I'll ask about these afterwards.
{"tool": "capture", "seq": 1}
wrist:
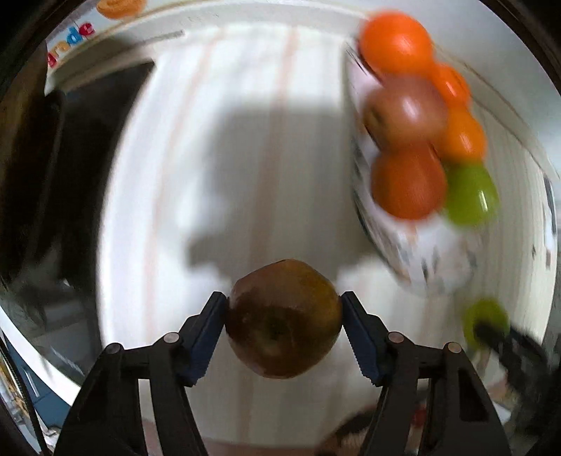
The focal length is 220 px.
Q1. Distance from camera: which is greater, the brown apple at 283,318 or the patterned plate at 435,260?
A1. The patterned plate is the more distant one.

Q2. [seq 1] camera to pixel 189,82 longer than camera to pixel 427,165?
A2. Yep

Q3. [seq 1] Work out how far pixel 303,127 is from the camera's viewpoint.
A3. About 16 centimeters from the camera.

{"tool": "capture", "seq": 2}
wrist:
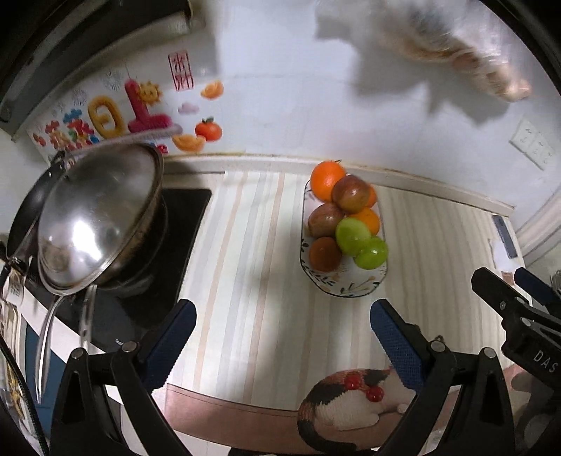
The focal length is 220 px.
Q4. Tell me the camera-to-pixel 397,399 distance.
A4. It's about 26 centimeters away.

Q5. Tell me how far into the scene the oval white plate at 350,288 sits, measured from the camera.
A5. 34 centimeters, roughly.

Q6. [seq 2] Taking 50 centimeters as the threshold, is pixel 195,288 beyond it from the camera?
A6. Nope

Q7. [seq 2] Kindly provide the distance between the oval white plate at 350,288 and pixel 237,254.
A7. I get 21 centimeters.

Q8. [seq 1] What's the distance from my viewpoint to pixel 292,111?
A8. I'd estimate 16 centimeters.

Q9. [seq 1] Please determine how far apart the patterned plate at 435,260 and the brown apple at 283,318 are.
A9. Best guess: 14 centimeters.

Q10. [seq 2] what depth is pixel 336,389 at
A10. Roughly 27 centimeters.

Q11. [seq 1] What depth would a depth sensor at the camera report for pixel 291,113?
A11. Its depth is about 16 centimeters.

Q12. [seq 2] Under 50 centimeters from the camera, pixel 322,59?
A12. Yep

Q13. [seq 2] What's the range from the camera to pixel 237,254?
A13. Estimated at 39 centimeters.

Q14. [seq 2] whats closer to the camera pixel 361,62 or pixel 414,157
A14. The closer one is pixel 361,62.

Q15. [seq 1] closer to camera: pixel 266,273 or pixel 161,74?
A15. That's pixel 266,273.

